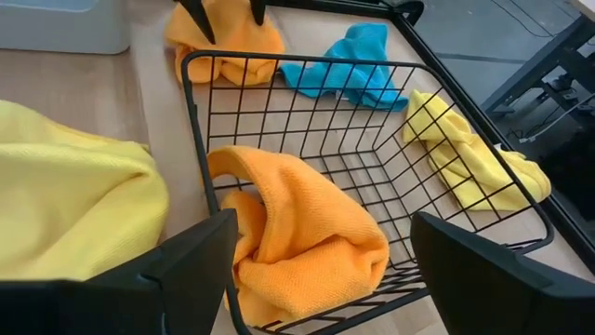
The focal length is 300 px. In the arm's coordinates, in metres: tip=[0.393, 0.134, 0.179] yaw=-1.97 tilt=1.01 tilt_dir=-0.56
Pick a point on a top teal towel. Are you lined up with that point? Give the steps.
Top teal towel: at (363, 43)
Going straight down, the gripper lands at: (276, 291)
Gap right in the image ≈ 0.125 m
Gap up in the image ≈ 0.387 m
Image right, in the arm's axes = (cos(yaw), sin(yaw)) = (cos(-1.97), sin(-1.97)) = (-0.389, -0.921)
Image up, in the arm's axes = (-sin(yaw), cos(yaw)) = (0.921, -0.389)
Move = gap right × image right + gap up × image up = 0.125 × (-0.389, -0.921) + 0.387 × (0.921, -0.389) = (0.308, -0.266) m
Target = tip + move = (0.393, 0.134) + (0.308, -0.266) = (0.701, -0.132) m
Length of the move = √(0.308² + (-0.266)²) = 0.407 m
Lined up (within 0.02 m)? 0.407 ≥ 0.02, so no
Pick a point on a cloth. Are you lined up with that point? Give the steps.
Cloth: at (84, 192)
Going straight down, the gripper lands at: (276, 291)
Gap right in the image ≈ -0.146 m
Gap up in the image ≈ 0.069 m
Image right, in the arm's axes = (cos(yaw), sin(yaw)) = (cos(-1.97), sin(-1.97)) = (-0.389, -0.921)
Image up, in the arm's axes = (-sin(yaw), cos(yaw)) = (0.921, -0.389)
Move = gap right × image right + gap up × image up = -0.146 × (-0.389, -0.921) + 0.069 × (0.921, -0.389) = (0.120, 0.108) m
Target = tip + move = (0.393, 0.134) + (0.120, 0.108) = (0.513, 0.242) m
Length of the move = √(0.120² + 0.108²) = 0.161 m
Lined up (within 0.02 m)? 0.161 ≥ 0.02, so no
